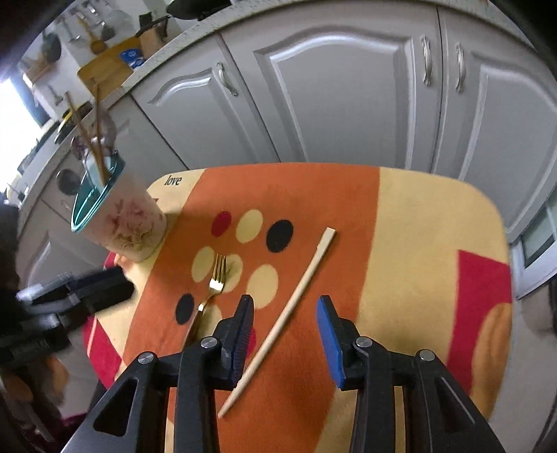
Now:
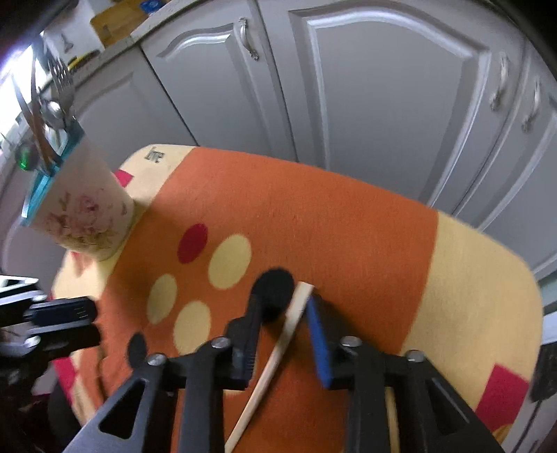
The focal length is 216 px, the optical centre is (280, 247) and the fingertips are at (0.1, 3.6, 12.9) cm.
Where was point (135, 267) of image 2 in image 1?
[177, 251]
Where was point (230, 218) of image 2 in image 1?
[244, 202]
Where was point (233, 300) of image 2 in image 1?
[256, 247]
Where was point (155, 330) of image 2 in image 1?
[200, 286]
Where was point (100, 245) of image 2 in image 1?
[143, 244]
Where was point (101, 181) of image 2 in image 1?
[143, 194]
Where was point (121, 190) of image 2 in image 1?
[156, 203]
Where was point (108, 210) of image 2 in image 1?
[150, 216]
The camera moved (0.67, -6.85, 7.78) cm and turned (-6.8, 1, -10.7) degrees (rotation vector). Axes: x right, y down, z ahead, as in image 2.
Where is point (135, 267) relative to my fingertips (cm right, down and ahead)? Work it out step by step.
In image 1: (177, 251)
Lens distortion: too large to triangulate
Depth: about 17.5 cm
Right of the camera: about -14.1 cm
Down from the camera: about 1.9 cm
Offset = (right, down, depth) - fingertips = (-14.1, 1.9, 17.5) - (0.1, 3.6, 12.9) = (-14.2, -1.7, 4.6) cm
Between the fingers? no
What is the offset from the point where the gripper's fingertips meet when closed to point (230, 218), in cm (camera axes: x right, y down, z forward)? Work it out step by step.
In image 1: (244, 202)
Lens distortion: small
Without the rotation = (244, 202) rotated by (6.8, -1, 10.7) degrees = (251, 168)
Disparity in y = 168 - 218 = -50 px
Pixels from centre = 168 - 247 = -79 px
Depth = (focal length * move down - pixels from centre * move ahead) / disparity = (216 * (-6.85) - (-79) * 7.78) / (-50) = (-1479.6 - (-614.62)) / (-50) = -864.98 / (-50) = 17.3 cm
Right of the camera = (x - centre x) * depth / focal length = (230 - 280) * 17.3 / 216 = -4.0 cm
Down from the camera = (y - centre y) * depth / focal length = (218 - 247) * 17.3 / 216 = -2.3 cm
Offset = (right, down, depth) - fingertips = (-4.0, -2.3, 17.3) - (0.1, 3.6, 12.9) = (-4.1, -5.9, 4.4) cm
Between the fingers? no
